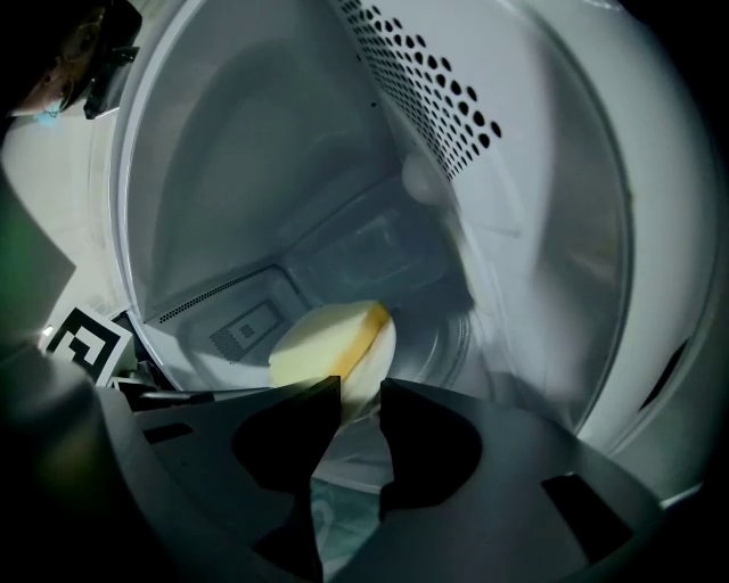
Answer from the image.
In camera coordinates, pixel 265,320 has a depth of 29 cm.
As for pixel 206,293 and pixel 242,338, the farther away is pixel 242,338.
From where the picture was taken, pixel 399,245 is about 27 cm away.
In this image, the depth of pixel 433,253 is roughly 25 cm.
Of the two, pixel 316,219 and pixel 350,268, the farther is pixel 350,268.
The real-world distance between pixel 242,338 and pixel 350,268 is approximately 22 cm.
